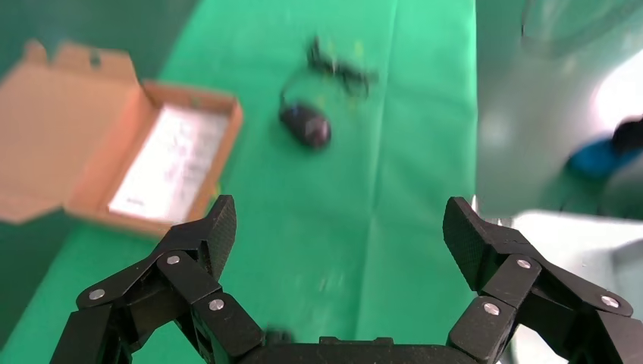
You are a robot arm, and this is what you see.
> Distance of the spot at pixel (256, 151) from the lens? No need to be exact.
50 cm.
> Distance of the spot at pixel (21, 259) from the lens? No need to be exact.
45 cm.
> Distance of the spot at pixel (148, 114) from the lens? No need to be exact.
54 cm.
> Distance of the spot at pixel (368, 101) from the lens? No need to be exact.
53 cm.
> Distance of the spot at pixel (201, 189) from the lens? No need to be exact.
48 cm.
> Distance of the spot at pixel (497, 177) from the lens? No need to be exact.
48 cm.
> Measure the straight-line distance from the spot at pixel (21, 259) to the spot at pixel (256, 151). No need to be exact.
35 cm.
